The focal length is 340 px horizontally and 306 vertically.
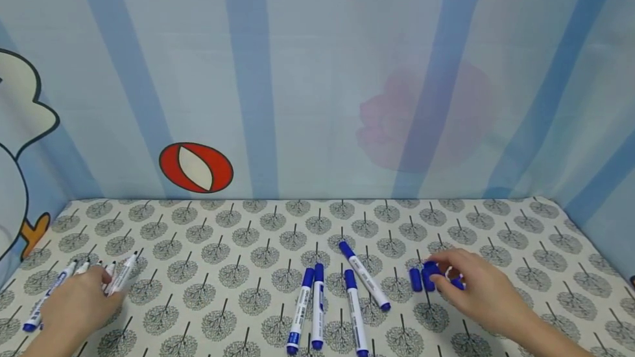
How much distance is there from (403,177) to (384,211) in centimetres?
8.3

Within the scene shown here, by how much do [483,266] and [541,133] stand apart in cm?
34.3

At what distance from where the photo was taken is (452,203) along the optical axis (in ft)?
2.309

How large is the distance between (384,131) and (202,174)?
1.168 feet

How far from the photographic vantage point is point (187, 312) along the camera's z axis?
19.07 inches

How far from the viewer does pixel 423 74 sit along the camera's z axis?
520 mm

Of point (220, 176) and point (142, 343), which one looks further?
point (220, 176)

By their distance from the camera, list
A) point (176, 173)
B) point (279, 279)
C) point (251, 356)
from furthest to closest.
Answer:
point (176, 173) > point (279, 279) > point (251, 356)

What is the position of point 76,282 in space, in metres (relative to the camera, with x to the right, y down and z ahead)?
(-0.300, 0.143, 0.396)

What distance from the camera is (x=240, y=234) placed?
0.609 m

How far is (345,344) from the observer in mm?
461

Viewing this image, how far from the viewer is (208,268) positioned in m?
0.547

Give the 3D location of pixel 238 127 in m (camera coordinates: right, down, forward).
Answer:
(-0.138, -0.097, 0.576)

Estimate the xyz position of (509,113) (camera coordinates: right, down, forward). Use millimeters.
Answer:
(314, -119, 578)

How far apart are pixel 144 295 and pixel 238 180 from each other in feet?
0.903

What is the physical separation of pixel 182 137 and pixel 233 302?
0.327 meters

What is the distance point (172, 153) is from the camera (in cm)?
61.3

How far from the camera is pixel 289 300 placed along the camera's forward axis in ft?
1.679

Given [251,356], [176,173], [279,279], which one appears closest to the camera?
[251,356]

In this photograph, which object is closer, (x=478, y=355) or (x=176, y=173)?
(x=478, y=355)

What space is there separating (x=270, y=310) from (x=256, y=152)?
299 millimetres

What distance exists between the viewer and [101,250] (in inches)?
22.21

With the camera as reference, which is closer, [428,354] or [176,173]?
[428,354]
